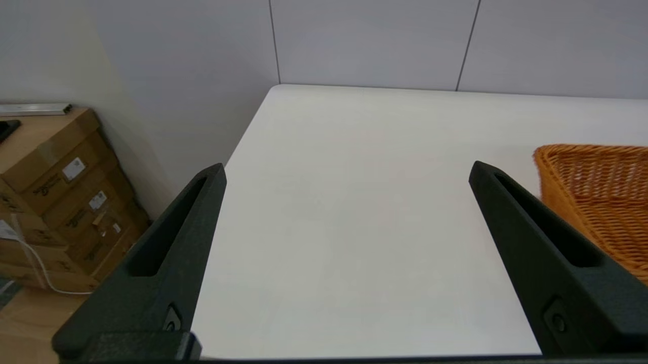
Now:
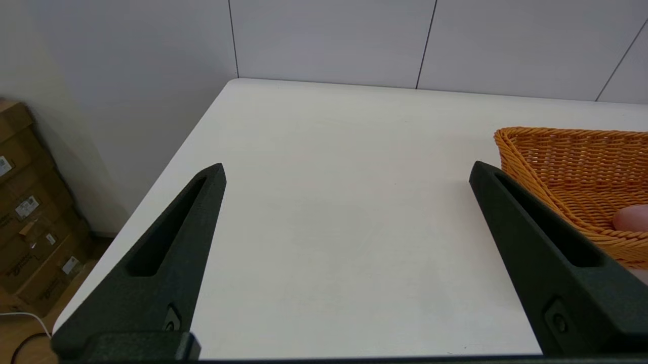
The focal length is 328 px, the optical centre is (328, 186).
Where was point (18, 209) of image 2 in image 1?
[91, 203]
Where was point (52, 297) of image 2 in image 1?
hidden
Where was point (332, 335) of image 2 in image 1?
[368, 349]
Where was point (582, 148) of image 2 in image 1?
[631, 166]
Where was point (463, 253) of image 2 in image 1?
[496, 273]
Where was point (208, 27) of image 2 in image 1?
[252, 38]
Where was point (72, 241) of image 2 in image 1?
[134, 229]
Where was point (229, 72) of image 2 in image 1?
[271, 78]
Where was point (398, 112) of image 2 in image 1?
[437, 118]
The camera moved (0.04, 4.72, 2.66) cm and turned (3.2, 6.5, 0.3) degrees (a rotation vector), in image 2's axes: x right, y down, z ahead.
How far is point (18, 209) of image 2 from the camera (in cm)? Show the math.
In image 1: (91, 203)
Lens distortion: small
Corrected for the turn = (91, 203) rotated by (-3.2, -6.5, -0.3) degrees = (28, 225)
Disparity in y = 225 - 209 = 16 px
Pixels from centre = 225 - 186 = 39 px
Depth = (focal length * move down - pixels from centre * move ahead) / disparity = (328 * 4.72 - 39 * 2.66) / 16 = (1548.16 - 103.74) / 16 = 1444.42 / 16 = 90.3 cm
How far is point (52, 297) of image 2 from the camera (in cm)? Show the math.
In image 1: hidden, so can't triangulate
Depth ≈ 104.5 cm
